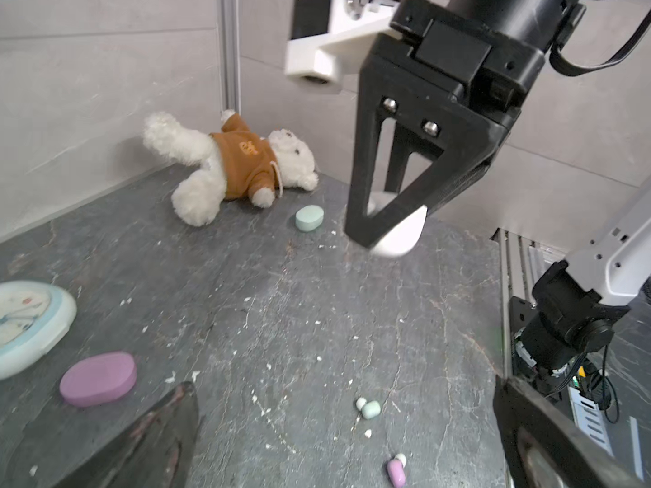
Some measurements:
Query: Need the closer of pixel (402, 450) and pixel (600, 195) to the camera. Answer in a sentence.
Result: Of pixel (600, 195) and pixel (402, 450), the one nearer the lens is pixel (402, 450).
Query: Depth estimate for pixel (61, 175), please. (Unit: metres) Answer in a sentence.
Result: Pixel (61, 175) is at a depth of 0.530 metres.
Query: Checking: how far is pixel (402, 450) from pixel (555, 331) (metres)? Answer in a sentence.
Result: The distance of pixel (402, 450) from pixel (555, 331) is about 0.250 metres.
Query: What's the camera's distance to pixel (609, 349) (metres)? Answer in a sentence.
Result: The image puts pixel (609, 349) at a depth of 0.463 metres.
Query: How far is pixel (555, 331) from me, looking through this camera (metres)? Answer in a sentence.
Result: Seen from the camera, pixel (555, 331) lies at a depth of 0.386 metres.
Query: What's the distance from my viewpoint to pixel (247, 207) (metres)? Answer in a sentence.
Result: Looking through the camera, pixel (247, 207) is about 0.600 metres away.
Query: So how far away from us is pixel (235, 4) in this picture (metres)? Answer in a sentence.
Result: The distance from the camera to pixel (235, 4) comes out to 0.674 metres.
